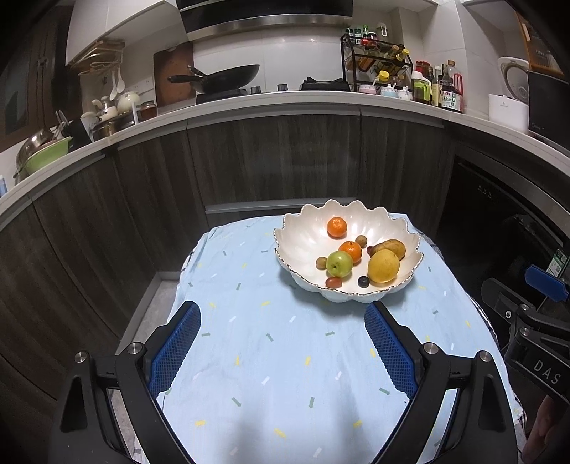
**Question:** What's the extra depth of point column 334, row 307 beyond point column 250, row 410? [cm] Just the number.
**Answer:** 13.2

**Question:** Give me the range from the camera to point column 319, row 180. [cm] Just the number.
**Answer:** 74.5

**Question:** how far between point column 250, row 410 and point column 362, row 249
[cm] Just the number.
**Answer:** 37.0

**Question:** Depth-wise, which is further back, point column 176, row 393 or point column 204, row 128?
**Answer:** point column 204, row 128

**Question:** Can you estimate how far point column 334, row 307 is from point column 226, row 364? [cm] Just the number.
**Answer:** 19.2

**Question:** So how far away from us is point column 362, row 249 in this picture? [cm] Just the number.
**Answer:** 44.6

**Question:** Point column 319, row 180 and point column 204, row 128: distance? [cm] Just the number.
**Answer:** 44.1

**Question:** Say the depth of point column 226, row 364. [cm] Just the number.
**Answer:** 26.7

